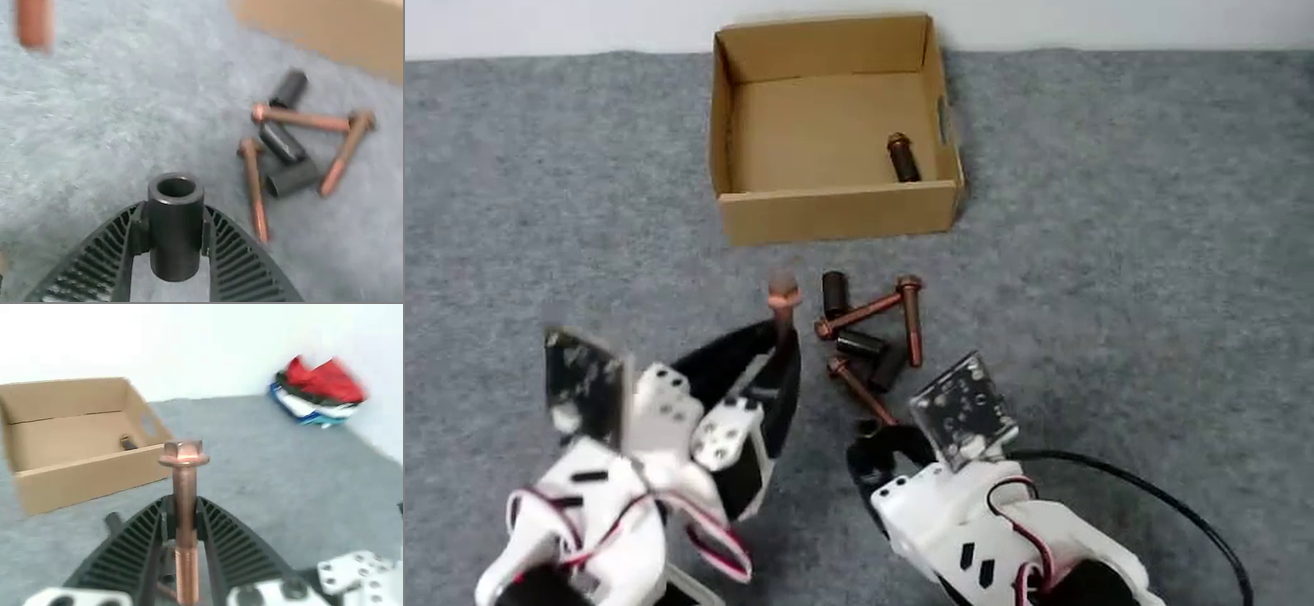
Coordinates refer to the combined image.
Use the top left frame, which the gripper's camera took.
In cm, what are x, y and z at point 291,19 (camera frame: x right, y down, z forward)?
(7.6, -11.0, 28.9)

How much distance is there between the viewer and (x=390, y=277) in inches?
8.53

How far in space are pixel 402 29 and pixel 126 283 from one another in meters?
0.255

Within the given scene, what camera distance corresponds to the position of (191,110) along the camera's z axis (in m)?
0.284

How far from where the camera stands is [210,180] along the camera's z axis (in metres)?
0.253

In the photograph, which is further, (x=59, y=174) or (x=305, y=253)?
(x=59, y=174)

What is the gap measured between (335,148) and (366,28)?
9.4cm

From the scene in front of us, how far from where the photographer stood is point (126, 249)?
0.325ft

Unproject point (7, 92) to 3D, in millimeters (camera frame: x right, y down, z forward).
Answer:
(-175, -53, 302)

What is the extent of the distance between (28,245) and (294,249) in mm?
185

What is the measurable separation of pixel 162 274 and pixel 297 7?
0.791 ft

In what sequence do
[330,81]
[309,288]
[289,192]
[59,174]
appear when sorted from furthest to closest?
[330,81], [59,174], [289,192], [309,288]

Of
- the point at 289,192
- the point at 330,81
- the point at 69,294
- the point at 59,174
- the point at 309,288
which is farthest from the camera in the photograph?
the point at 330,81

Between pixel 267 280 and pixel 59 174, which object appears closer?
pixel 267 280

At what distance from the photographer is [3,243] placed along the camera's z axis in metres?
0.236

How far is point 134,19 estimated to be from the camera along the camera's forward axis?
338 millimetres

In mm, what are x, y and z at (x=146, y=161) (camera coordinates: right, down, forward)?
(-43, 9, 263)

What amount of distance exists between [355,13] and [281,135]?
0.347 ft

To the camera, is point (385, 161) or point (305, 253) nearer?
point (305, 253)

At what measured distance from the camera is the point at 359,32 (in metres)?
0.265

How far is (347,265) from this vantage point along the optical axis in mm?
221

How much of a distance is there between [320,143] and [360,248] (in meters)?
0.081

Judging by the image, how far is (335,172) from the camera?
0.243m
